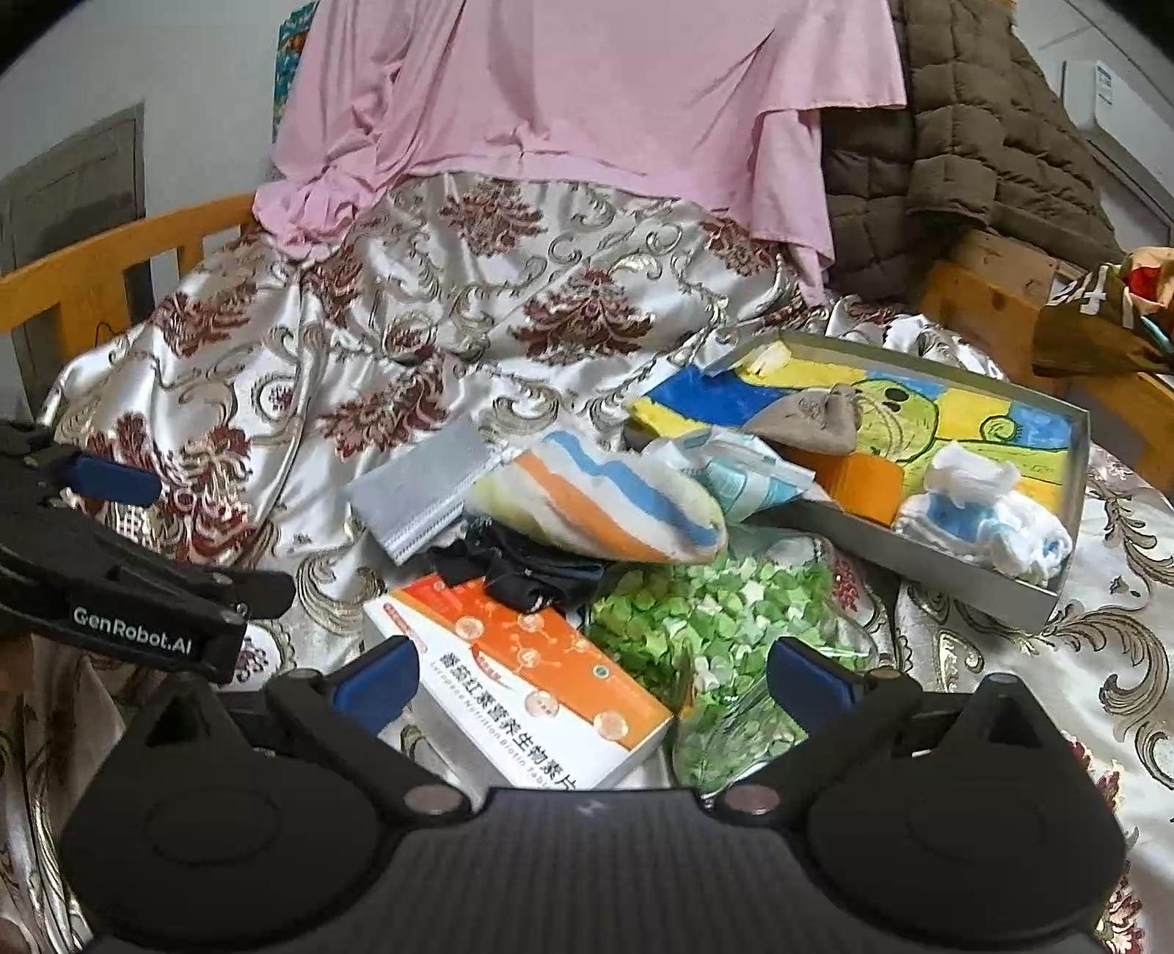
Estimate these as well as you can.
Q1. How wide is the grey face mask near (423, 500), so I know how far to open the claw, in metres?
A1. The grey face mask near (423, 500): about 0.046 m.

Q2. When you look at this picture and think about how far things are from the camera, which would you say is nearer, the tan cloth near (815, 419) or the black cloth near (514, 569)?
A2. The nearer one is the black cloth.

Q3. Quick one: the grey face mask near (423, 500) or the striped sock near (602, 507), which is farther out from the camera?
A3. The grey face mask is further.

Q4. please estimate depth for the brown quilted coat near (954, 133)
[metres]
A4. Its depth is about 0.484 m.

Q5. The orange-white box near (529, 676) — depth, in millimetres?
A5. The depth is 220 mm.

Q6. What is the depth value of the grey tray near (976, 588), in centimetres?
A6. Estimated at 25.7 cm.

